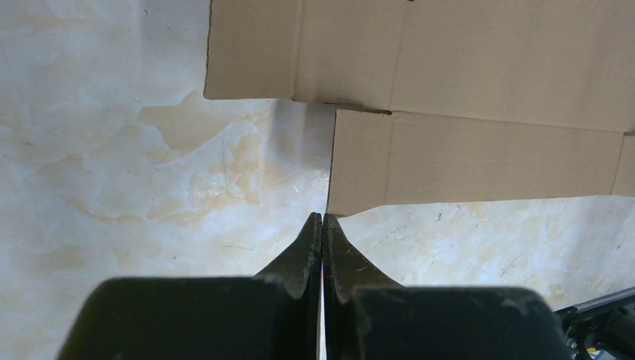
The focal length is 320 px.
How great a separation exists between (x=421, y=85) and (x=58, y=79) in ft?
0.609

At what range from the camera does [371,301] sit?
0.109 feet

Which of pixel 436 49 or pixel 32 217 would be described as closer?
pixel 32 217

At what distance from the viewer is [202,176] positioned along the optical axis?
0.591 feet

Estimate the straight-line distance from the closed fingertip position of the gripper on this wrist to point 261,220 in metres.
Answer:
0.067

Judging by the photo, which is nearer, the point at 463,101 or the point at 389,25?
the point at 389,25

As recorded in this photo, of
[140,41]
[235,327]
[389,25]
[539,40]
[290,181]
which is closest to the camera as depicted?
[235,327]

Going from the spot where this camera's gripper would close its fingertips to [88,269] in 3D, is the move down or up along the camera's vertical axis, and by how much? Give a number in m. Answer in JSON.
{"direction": "down", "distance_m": 0.030}

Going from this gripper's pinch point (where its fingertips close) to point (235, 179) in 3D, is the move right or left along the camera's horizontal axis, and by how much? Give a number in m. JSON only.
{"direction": "left", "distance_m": 0.051}

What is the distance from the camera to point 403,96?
0.193 m

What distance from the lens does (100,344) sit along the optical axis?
0.095 feet

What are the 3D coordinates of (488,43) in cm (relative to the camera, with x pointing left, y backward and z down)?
(-10.6, -20.5, -8.7)

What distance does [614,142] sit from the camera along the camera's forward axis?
11.46 inches

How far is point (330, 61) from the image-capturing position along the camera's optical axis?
169 millimetres

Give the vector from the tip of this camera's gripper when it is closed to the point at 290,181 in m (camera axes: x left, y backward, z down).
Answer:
(0.020, -0.052, -0.019)

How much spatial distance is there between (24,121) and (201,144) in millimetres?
74

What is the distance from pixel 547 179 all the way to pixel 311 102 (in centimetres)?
22.5

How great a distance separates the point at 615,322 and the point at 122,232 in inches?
23.79

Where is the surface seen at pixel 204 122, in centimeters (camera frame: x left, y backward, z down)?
(6.2, -16.9, -3.0)

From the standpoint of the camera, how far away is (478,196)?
0.249 meters

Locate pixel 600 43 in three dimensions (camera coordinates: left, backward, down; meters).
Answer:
(-0.213, -0.246, -0.105)

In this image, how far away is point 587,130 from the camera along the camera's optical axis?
0.898 ft

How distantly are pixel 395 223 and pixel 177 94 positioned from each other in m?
0.172

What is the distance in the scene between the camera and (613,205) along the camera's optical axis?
1.175 feet

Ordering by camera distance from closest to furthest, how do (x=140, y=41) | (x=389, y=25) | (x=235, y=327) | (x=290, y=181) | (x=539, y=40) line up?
(x=235, y=327)
(x=140, y=41)
(x=389, y=25)
(x=290, y=181)
(x=539, y=40)

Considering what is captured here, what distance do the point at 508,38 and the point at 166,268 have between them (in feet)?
0.855
